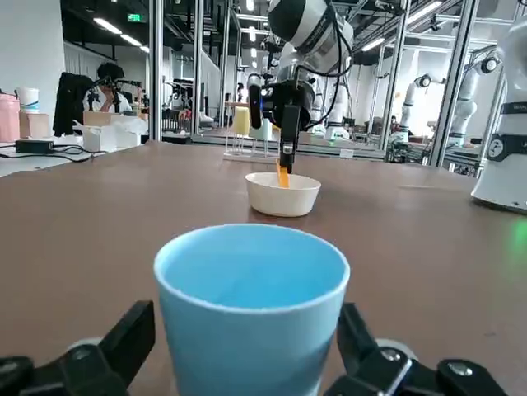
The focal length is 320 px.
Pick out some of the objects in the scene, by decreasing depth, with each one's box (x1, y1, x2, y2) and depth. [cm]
1. cardboard box: [19, 112, 51, 139]; 117.4 cm
2. white paper cup: [16, 87, 40, 114]; 116.5 cm
3. yellow cup: [232, 106, 250, 136]; 106.7 cm
4. pink container: [0, 94, 20, 143]; 103.0 cm
5. black power adapter: [15, 139, 54, 155]; 87.3 cm
6. white bowl: [245, 172, 321, 217]; 46.7 cm

